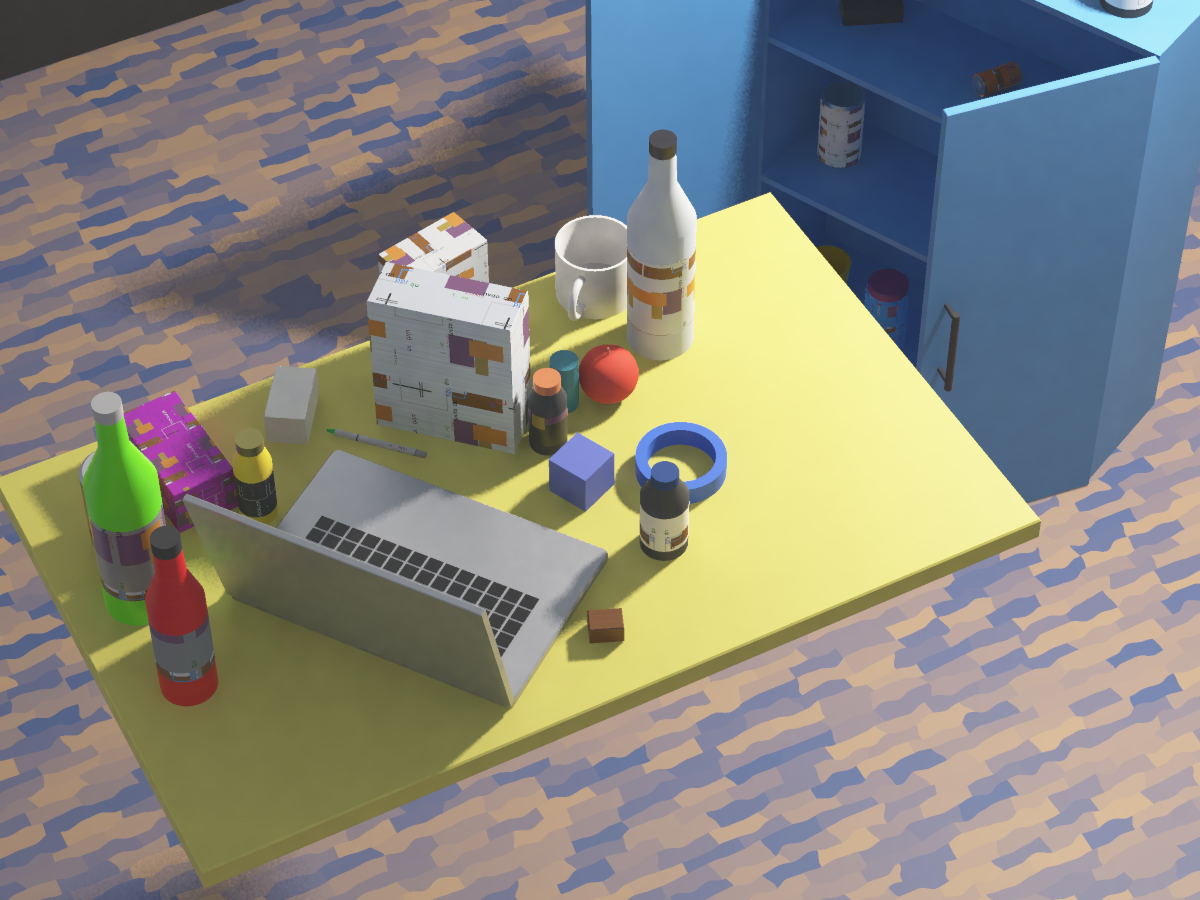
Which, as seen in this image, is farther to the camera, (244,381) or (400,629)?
(244,381)

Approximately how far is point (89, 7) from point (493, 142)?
2.389ft

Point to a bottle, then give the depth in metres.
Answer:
[547,413], 3.361 metres

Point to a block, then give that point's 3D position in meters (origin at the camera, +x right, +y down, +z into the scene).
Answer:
(605, 625), at (0.006, 0.182, 3.220)

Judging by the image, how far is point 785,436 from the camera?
342.9 centimetres

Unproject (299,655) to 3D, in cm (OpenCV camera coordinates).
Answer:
(-31.2, 21.4, 322.4)

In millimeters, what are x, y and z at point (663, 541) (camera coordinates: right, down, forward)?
(67, 97, 3285)

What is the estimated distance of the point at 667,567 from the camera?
130.01 inches

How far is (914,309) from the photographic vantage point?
4.85 m

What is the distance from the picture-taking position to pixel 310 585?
313.2cm

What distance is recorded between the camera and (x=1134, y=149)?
4.11 metres

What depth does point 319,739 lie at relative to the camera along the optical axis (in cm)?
315.0

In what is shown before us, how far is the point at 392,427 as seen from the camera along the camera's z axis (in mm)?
3438

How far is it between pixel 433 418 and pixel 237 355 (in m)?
1.45

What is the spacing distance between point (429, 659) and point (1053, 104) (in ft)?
4.27

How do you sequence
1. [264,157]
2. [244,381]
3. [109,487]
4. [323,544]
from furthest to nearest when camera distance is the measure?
[264,157] → [244,381] → [323,544] → [109,487]

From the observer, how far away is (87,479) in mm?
3122

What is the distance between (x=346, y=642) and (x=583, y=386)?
42.2cm

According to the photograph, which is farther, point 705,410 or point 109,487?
point 705,410
